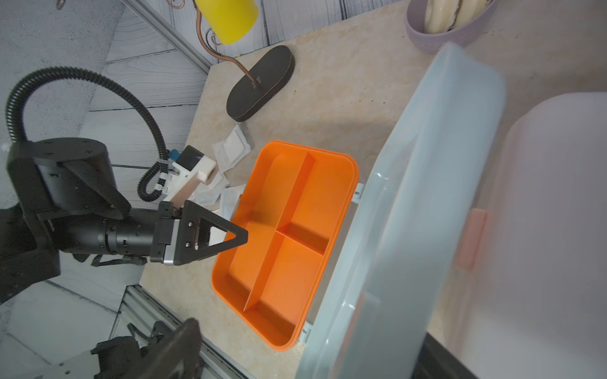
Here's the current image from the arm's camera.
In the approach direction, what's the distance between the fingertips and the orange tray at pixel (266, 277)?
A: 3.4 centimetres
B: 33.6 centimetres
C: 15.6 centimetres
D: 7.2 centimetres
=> C
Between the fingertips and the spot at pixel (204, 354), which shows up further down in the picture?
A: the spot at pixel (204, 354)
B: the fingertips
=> A
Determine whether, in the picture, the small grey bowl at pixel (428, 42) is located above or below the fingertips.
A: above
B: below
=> A
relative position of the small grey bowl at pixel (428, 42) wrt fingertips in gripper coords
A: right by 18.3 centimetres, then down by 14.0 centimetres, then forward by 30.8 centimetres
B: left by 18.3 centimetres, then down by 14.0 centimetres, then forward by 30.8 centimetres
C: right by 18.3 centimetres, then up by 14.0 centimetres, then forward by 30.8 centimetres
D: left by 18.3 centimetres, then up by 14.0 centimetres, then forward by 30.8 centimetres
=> C
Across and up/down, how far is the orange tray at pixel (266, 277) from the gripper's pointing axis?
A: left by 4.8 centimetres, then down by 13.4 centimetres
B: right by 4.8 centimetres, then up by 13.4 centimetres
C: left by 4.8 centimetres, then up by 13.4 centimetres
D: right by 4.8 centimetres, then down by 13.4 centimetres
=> A
